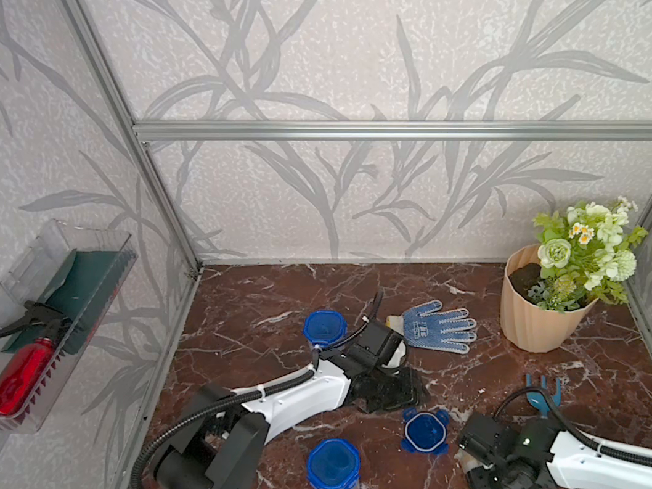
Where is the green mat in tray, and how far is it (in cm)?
(87, 280), 77.5 cm
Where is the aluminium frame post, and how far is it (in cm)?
(118, 96), 88.7 cm
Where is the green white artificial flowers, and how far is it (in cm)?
(586, 252), 87.3 cm
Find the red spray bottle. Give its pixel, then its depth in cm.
(17, 378), 59.7 cm
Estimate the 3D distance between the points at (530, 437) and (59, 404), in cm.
63.5
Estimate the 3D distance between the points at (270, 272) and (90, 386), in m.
0.495
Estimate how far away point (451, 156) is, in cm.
104.0
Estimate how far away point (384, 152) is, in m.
1.028
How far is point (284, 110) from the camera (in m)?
0.949
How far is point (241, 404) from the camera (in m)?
0.501
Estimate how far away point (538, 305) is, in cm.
89.7
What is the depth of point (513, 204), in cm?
114.0
